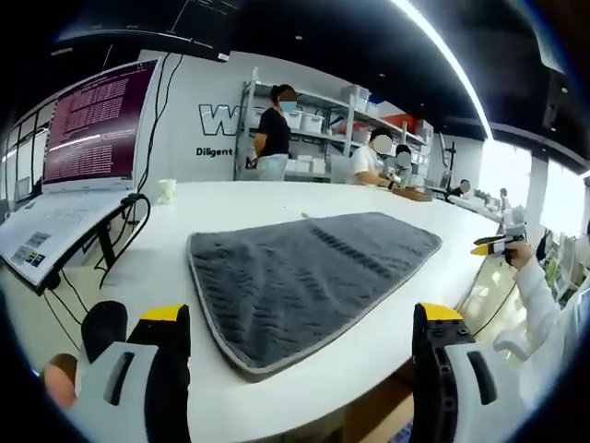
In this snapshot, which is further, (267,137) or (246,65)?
(246,65)

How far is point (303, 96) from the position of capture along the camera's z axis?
2.331 metres

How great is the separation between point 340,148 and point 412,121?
9.674ft

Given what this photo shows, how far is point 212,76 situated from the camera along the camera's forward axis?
200.5 cm

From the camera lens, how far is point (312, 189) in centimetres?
113.6

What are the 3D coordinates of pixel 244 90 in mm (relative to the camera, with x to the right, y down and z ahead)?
(-785, -1896, 2307)

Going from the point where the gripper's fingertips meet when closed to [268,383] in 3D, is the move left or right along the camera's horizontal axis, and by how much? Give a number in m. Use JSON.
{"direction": "left", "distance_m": 0.026}

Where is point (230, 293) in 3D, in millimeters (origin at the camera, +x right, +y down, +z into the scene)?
(-94, 99, 246)

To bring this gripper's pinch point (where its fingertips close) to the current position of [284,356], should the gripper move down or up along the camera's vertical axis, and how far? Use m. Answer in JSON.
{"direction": "down", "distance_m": 0.086}

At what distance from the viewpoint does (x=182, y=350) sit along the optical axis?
0.064m

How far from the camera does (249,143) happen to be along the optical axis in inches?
105.27

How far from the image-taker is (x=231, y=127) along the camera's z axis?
2456 millimetres

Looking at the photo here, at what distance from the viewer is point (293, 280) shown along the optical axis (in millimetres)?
298

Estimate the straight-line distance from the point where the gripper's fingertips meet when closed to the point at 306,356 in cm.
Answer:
10.9

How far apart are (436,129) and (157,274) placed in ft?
23.005

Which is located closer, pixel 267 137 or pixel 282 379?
pixel 282 379

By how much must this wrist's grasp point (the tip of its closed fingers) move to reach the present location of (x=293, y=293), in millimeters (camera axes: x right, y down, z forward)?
(-5, 53, 141)

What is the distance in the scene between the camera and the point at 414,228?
63.0cm

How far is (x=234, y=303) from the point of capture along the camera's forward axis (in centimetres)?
22.8

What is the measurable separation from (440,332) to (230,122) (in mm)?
2959

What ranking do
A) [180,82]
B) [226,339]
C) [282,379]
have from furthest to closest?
[180,82]
[226,339]
[282,379]

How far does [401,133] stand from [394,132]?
0.163 metres

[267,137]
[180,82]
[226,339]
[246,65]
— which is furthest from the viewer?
[246,65]

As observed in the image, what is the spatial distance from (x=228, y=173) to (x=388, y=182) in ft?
7.040

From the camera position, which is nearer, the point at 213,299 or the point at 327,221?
the point at 213,299

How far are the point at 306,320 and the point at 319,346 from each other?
0.131ft

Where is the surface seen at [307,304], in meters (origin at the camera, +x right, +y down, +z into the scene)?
(0.012, 0.112, 0.248)
